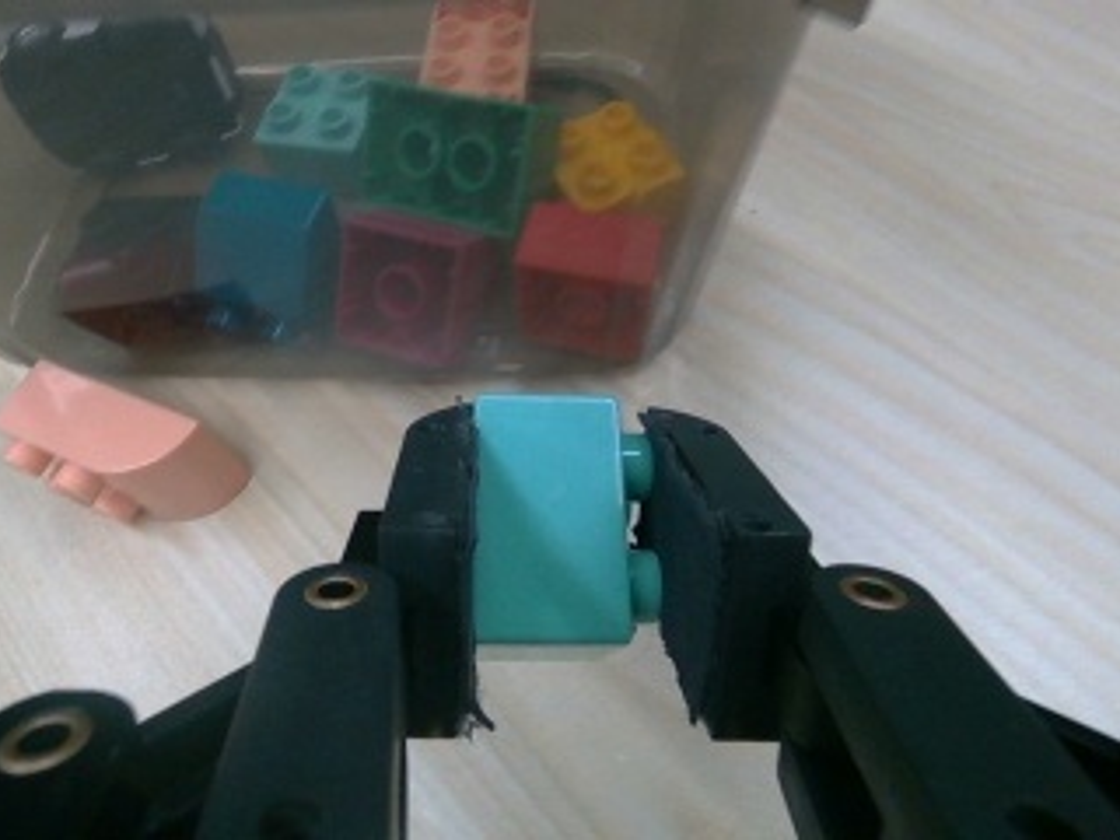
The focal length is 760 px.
Input: How long is the salmon-pink curved block located at <124, 449> please?
Output: 5.5 cm.
Input: Who is nearer to the camera, the salmon-pink curved block located at <124, 449> or the small building block located at <551, 519>?
Output: The small building block.
